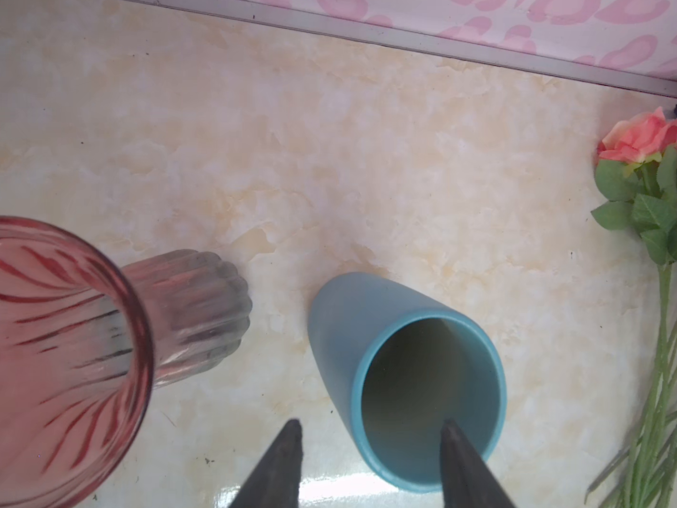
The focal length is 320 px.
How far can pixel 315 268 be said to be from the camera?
0.343 metres

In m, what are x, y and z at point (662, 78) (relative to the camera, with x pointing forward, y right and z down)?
(0.414, 0.464, -0.234)

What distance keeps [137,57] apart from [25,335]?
0.947 feet

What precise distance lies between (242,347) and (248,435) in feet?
0.267

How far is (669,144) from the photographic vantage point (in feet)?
1.111

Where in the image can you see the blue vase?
[339, 331]

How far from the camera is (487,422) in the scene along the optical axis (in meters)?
0.135

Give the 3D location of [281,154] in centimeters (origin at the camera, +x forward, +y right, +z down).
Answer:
(34.7, -5.9, -9.8)

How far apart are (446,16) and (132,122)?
0.355 m

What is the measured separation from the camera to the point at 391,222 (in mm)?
353

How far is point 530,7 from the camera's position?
0.339 meters

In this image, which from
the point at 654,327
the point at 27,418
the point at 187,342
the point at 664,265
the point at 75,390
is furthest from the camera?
the point at 654,327

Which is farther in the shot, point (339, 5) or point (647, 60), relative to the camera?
point (647, 60)

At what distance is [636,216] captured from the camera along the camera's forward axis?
35.2 centimetres

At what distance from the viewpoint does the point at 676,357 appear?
37.8 cm

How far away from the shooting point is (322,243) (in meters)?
0.345

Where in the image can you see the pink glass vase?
[23, 340]

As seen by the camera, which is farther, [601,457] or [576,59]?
[576,59]

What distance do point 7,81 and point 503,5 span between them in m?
0.501
